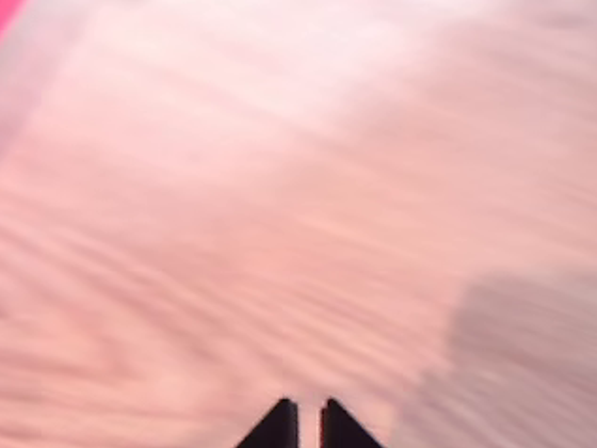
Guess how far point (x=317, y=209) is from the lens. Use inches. 9.6
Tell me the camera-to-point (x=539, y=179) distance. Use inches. 9.9
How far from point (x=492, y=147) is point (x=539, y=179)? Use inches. 0.7
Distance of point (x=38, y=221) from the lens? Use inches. 9.4
